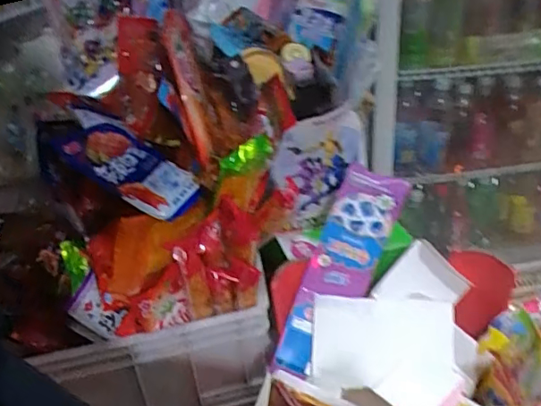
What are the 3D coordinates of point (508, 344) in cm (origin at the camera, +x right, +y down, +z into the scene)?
(34.5, 20.5, 78.3)

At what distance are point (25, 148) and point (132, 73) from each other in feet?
0.71

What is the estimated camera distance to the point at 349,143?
2.673 feet

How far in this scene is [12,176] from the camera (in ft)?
2.79

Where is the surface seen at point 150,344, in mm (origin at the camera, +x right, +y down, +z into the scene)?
(-159, 188, 718)

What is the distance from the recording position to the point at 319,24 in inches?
32.90

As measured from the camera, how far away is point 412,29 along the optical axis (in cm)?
105.2

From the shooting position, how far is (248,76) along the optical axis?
0.72 meters

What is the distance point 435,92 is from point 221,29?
496 millimetres

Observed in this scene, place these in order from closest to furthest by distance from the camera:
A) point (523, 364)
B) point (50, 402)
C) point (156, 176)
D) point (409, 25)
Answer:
point (50, 402) < point (156, 176) < point (523, 364) < point (409, 25)

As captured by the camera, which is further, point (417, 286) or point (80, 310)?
point (417, 286)

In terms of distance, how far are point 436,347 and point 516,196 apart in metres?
0.68

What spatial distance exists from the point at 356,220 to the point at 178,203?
0.877ft

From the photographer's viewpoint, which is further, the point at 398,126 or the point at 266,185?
the point at 398,126

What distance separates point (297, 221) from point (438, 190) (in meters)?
0.47

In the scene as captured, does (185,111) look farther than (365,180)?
No

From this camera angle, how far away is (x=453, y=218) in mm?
1233

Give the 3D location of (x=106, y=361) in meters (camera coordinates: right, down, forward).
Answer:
(-0.217, 0.211, 0.718)

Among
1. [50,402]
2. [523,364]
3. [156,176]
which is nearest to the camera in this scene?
[50,402]

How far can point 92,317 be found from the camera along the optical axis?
0.69m

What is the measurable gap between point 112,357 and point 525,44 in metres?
0.99

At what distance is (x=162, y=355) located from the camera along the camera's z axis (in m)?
0.73

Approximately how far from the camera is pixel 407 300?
811 millimetres
